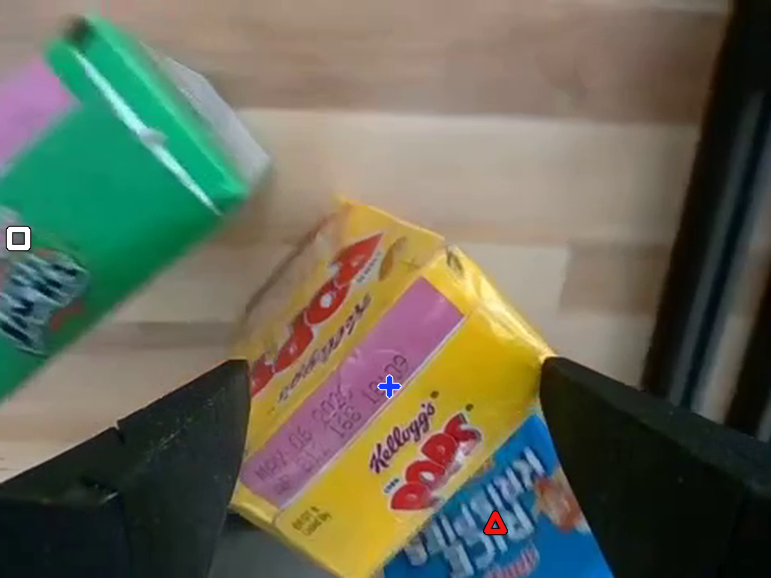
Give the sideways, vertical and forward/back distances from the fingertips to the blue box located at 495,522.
It needs 0.035m to the right, 0.069m down and 0.031m forward.
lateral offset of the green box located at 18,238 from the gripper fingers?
0.065m to the left to line up with the green box located at 18,238.
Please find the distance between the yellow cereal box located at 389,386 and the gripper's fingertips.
It measures 0.003m.
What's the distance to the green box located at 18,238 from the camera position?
0.085m.
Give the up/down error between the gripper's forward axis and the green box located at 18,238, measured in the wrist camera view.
Go 0.034m up.
